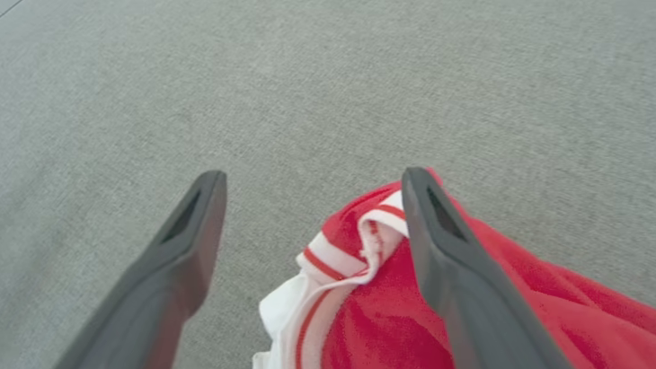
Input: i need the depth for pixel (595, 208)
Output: 21.6 centimeters
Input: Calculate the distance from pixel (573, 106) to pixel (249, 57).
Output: 21.5 centimeters
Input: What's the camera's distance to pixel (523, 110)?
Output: 25.4 centimeters
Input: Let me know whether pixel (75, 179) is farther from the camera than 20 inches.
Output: no
